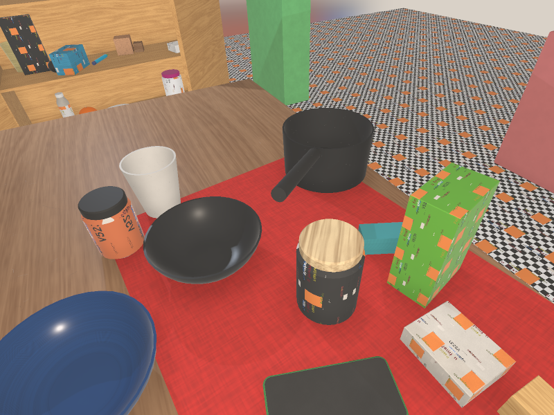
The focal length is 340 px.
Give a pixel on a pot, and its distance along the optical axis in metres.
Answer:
[329, 162], 0.591 metres

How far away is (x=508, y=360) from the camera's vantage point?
355 mm

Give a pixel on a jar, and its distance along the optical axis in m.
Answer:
(329, 270), 0.359 m

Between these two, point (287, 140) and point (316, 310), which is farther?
point (287, 140)

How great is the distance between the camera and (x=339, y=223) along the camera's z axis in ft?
1.31

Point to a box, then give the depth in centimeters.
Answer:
[456, 352], 36.4 centimeters

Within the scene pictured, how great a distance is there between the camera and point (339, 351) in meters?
0.40

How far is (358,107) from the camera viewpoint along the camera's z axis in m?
2.63

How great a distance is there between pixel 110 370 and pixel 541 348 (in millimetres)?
499

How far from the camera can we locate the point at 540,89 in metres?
1.63

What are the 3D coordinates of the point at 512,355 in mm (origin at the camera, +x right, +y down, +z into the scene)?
(269, 169, 388)

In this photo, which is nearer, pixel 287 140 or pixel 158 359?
pixel 158 359

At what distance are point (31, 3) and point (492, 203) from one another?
2.05 meters

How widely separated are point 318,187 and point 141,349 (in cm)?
39.0

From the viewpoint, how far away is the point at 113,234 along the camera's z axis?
0.49m

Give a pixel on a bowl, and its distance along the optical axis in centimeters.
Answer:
(203, 239), 54.7 centimeters

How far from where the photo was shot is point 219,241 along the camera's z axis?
0.54 metres

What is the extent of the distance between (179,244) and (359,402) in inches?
13.06

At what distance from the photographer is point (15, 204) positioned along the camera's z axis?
652 mm

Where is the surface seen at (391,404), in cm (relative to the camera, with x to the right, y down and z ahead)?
(11.7, 20.1, 34.6)

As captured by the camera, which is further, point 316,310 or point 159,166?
point 159,166
